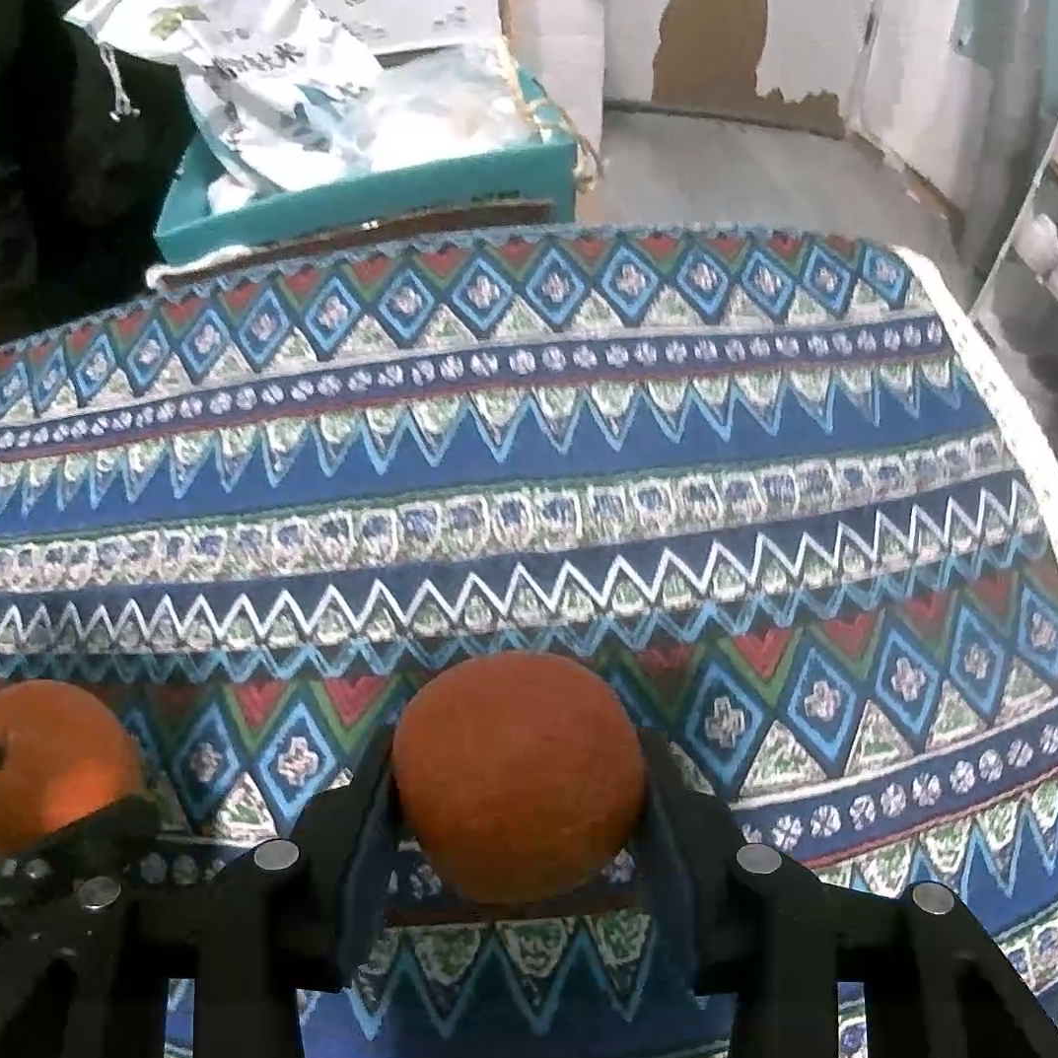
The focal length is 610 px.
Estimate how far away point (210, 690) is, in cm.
20.5
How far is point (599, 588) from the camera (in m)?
0.217
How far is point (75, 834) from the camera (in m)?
0.113
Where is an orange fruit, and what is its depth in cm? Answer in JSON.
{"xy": [517, 755], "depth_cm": 9.0}
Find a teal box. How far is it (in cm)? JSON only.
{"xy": [538, 173], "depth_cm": 40.3}
